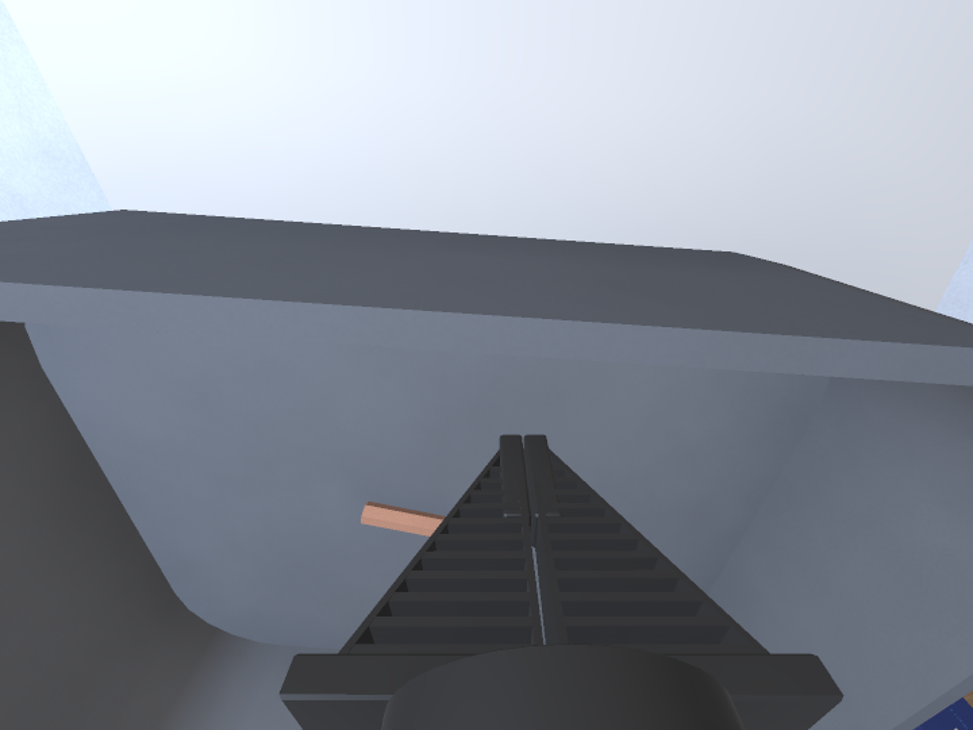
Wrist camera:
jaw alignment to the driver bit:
Left 4.9 cm, down 5.5 cm
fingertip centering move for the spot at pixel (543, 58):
Right 0.3 cm, up 10.4 cm
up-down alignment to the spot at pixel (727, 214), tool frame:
Up 6.8 cm
